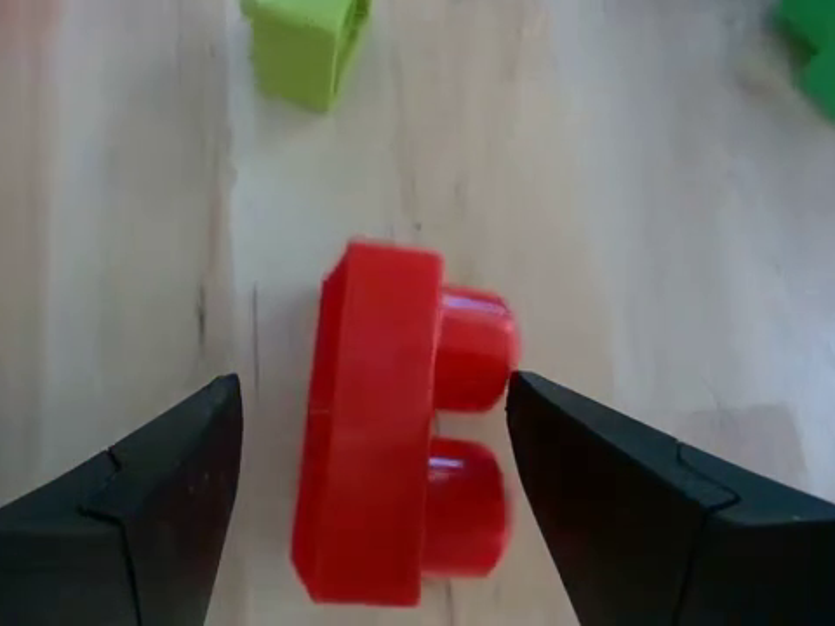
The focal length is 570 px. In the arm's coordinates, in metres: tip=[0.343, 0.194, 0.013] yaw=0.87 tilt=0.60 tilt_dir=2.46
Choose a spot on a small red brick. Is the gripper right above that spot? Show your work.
Small red brick: at (388, 433)
Spot straight below the gripper: (391, 405)
Offset right in the image ≈ -0.001 m
Offset up in the image ≈ -0.005 m
Image right, in the arm's axes = (cos(yaw), sin(yaw)) = (cos(0.87), sin(0.87)) = (0.645, 0.764)
Image up, in the arm's axes = (-sin(yaw), cos(yaw)) = (-0.764, 0.645)
Move = offset right · image right + offset up · image up = -0.001 · (0.645, 0.764) + (-0.005) · (-0.764, 0.645) = (0.003, -0.004) m
Target = tip + move = (0.343, 0.194) + (0.003, -0.004) = (0.346, 0.190) m
Length of the move = √(0.003² + (-0.004)²) = 0.005 m
Lined up (within 0.02 m)? 0.005 < 0.02, so yes
